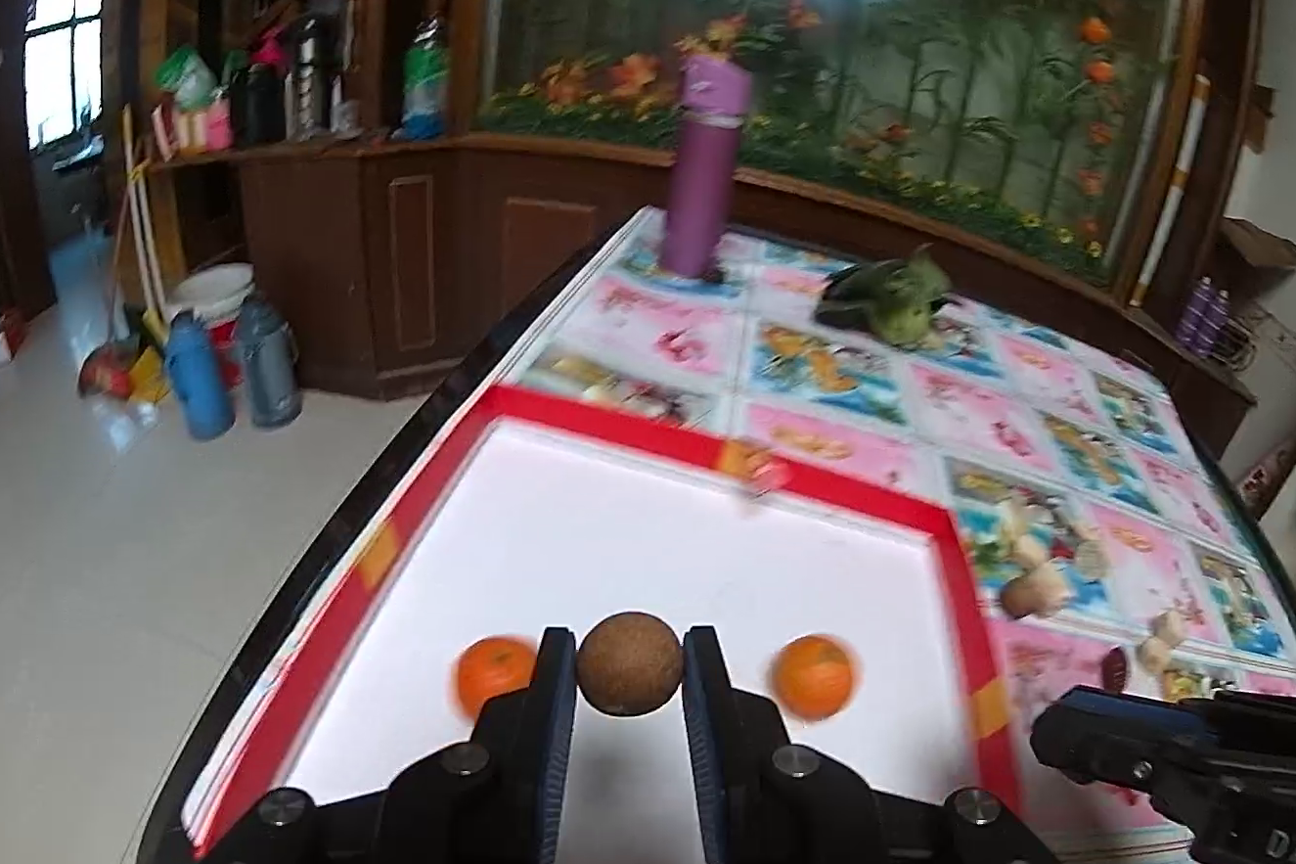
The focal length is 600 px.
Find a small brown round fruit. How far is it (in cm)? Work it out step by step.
Pixel: (628, 661)
Opposite edges: (629, 612), (629, 715)
Size in the image = 715 - 612 = 103 px
True size: about 2.1 cm
Depth = focal length * true size / size in the image = 600 * 2.1 / 103 = 12.2 cm
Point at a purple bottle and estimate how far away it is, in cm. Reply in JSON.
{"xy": [715, 96], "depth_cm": 44.6}
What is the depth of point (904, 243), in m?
1.22
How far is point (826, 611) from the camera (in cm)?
26.2
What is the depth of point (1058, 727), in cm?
12.4
